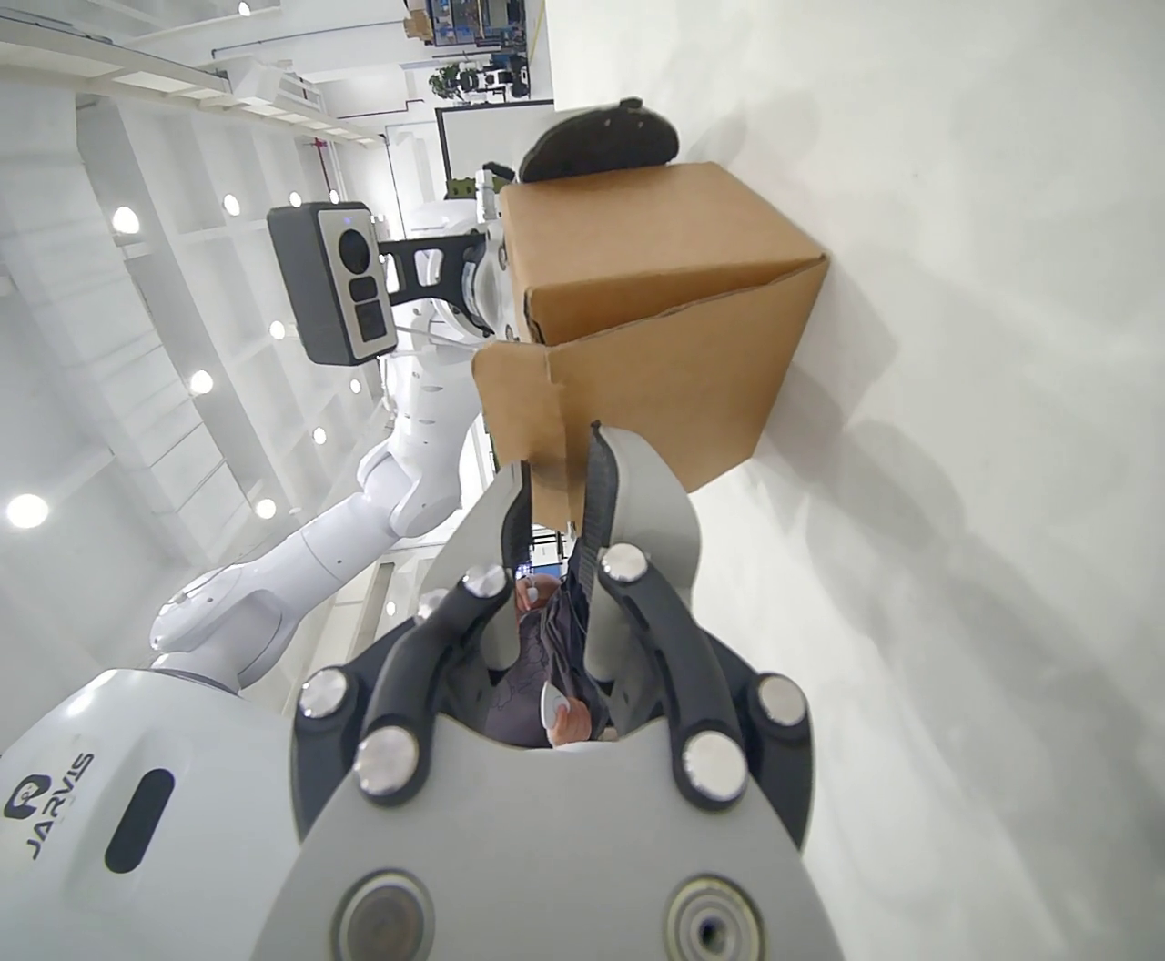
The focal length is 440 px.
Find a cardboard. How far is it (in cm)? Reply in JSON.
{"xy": [665, 295], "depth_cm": 11.0}
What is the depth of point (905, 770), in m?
0.10
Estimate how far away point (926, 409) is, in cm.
8.1
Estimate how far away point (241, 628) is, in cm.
49.1
